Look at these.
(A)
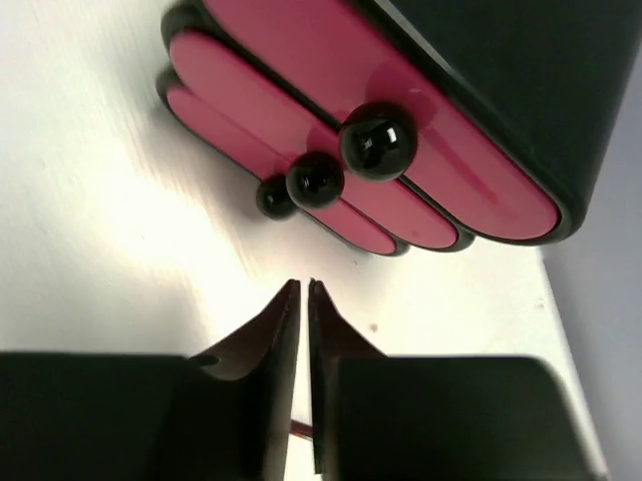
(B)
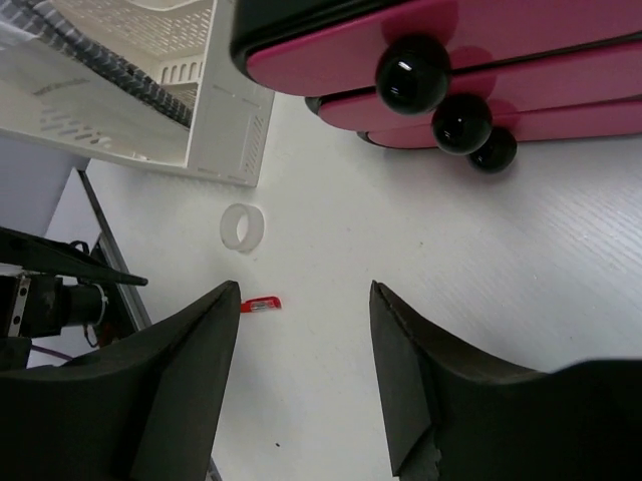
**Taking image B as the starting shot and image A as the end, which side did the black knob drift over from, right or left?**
Right.

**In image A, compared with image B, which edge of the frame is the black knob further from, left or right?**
Right.

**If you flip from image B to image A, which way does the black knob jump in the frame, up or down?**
Down.

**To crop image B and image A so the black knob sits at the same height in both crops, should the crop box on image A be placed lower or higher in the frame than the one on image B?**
Lower.

